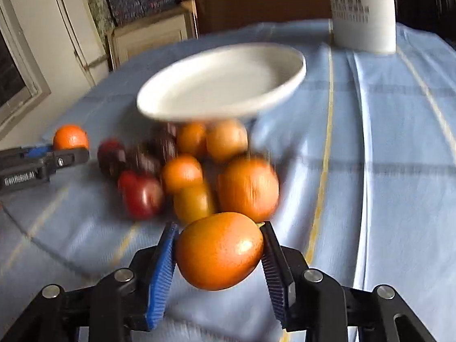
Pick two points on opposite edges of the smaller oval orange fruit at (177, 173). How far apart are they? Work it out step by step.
True size ≈ 3.7 cm
Edge pixels: (162, 180), (200, 164)
Apparent size = sqrt((200 - 162)^2 + (180 - 164)^2) = 41 px
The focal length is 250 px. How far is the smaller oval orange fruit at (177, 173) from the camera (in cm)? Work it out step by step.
Depth = focal length * true size / apparent size = 250 * 3.7 / 41 = 22.6 cm
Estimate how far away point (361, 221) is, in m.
0.166
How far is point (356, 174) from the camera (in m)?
0.199
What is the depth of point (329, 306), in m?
0.057
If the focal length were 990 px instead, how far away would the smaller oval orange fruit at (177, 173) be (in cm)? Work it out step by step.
Depth = focal length * true size / apparent size = 990 * 3.7 / 41 = 89.3 cm
